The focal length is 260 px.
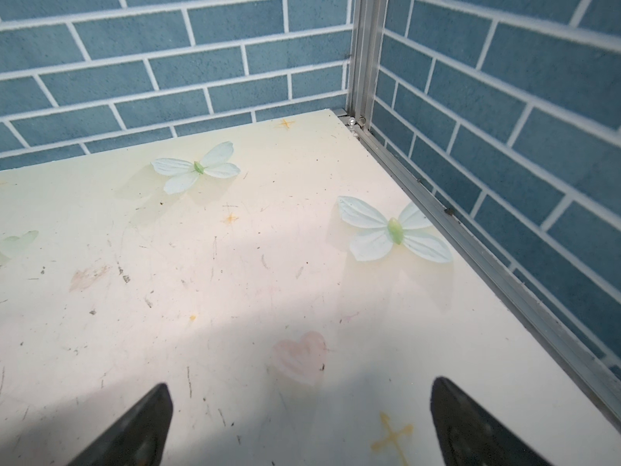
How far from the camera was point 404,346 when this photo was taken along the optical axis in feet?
0.588

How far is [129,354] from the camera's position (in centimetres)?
17.3

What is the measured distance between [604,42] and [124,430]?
301mm

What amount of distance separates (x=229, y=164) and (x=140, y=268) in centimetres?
15.8

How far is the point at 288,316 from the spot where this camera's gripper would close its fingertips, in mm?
101

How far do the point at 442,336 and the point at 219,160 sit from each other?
296 millimetres

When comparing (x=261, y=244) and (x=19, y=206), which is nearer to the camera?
(x=261, y=244)

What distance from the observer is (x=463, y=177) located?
0.300 metres

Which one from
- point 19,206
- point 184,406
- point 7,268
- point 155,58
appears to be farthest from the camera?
point 155,58

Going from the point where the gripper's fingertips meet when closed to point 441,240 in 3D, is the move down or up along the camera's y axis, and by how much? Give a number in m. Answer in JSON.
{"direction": "up", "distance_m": 0.047}

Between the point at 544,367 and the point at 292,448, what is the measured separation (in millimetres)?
164

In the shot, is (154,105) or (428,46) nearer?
(428,46)

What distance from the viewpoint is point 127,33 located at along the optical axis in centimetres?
30.4

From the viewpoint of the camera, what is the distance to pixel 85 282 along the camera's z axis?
0.695 ft

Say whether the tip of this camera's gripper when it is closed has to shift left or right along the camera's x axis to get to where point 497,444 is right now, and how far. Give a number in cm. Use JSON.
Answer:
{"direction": "right", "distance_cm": 5.6}

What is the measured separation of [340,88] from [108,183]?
1.172ft

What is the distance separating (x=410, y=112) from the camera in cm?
35.6

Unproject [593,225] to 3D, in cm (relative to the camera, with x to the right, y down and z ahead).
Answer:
(20.3, -0.5, 19.9)

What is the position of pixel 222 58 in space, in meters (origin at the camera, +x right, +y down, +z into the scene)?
(-0.119, -0.218, 0.352)

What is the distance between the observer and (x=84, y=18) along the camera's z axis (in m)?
0.285

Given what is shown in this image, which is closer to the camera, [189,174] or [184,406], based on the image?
[184,406]

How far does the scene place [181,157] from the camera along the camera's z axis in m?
0.336

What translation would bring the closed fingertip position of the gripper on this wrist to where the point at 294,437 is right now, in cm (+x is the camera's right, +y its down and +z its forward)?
(-0.4, 5.5, 5.2)

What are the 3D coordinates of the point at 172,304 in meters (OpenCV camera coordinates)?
(-0.109, 0.053, 0.199)

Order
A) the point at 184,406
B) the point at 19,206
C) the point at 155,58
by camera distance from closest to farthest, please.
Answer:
the point at 184,406 < the point at 19,206 < the point at 155,58

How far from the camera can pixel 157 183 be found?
300 millimetres

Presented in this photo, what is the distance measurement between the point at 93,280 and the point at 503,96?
1.263 feet
